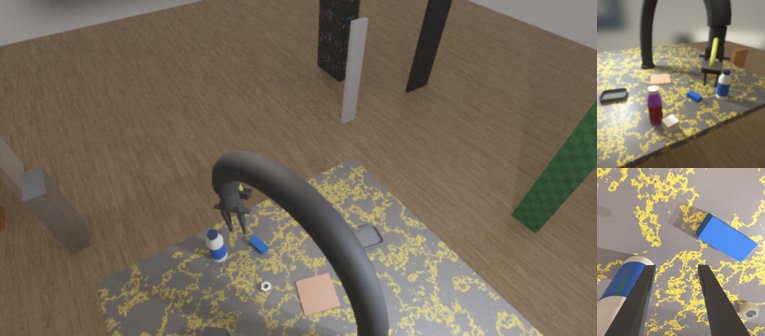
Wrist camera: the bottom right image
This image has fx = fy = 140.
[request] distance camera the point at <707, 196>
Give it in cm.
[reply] 15 cm
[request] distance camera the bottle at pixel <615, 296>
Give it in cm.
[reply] 12 cm
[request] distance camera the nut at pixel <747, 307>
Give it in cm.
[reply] 22 cm
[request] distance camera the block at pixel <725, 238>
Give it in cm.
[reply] 16 cm
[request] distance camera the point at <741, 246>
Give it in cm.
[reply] 16 cm
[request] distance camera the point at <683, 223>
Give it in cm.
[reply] 17 cm
